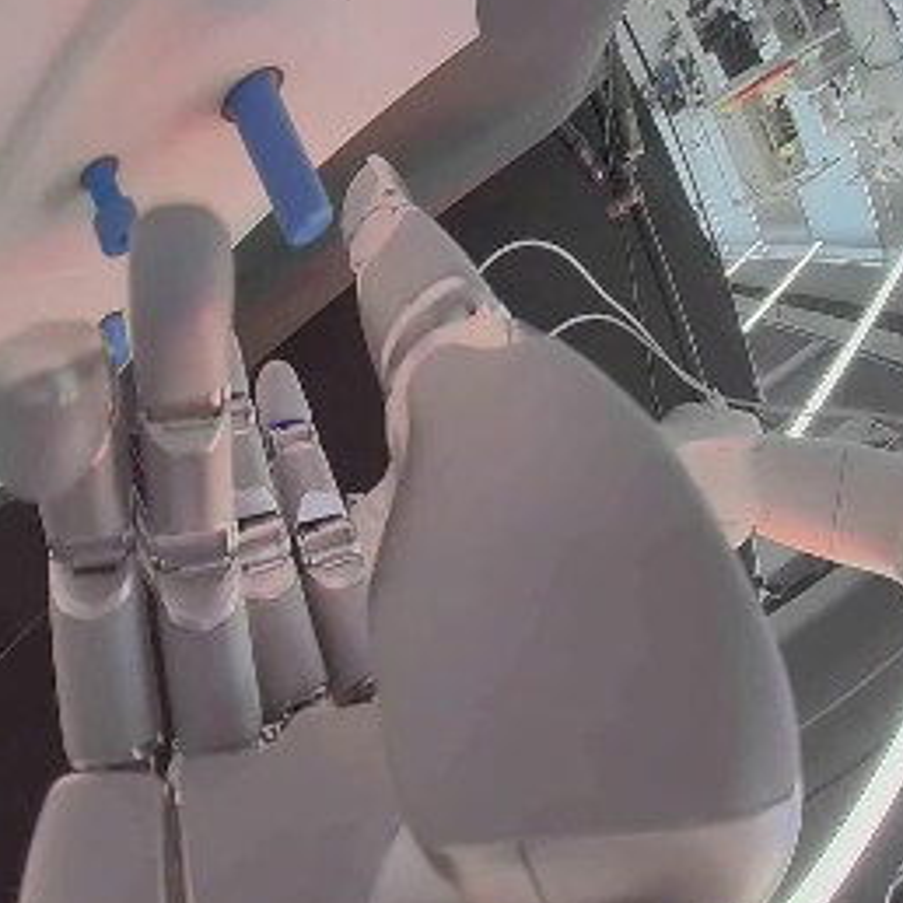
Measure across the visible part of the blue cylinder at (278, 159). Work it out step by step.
True size ≈ 4.7 cm
Endpoints: (247, 79), (310, 242)
Size in the image = √((310 - 247)² + (242 - 79)²) = 175 px
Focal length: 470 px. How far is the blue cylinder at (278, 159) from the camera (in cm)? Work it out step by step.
Depth = focal length · true size / size in the image = 470 · 4.7 / 175 = 12.6 cm
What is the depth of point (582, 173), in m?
0.64
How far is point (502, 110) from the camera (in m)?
0.36
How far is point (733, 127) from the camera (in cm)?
273.1
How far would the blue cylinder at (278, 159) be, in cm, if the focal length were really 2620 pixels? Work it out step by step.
Depth = focal length · true size / size in the image = 2620 · 4.7 / 175 = 70.4 cm
